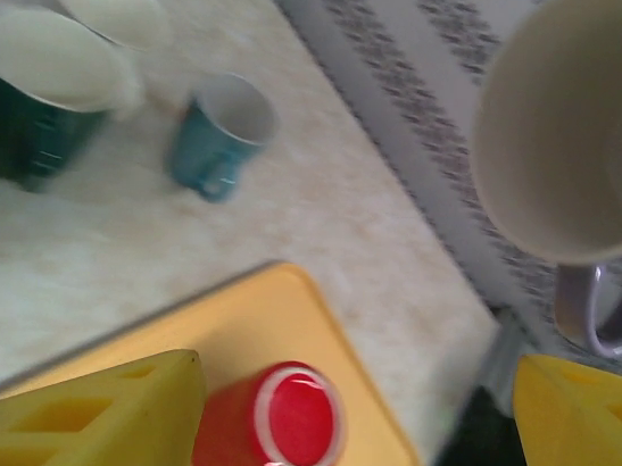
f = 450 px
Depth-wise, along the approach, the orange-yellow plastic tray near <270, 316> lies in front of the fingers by 0.273 m.
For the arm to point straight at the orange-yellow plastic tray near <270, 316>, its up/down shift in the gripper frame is 0.207 m down.
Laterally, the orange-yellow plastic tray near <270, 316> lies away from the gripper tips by 0.085 m left.
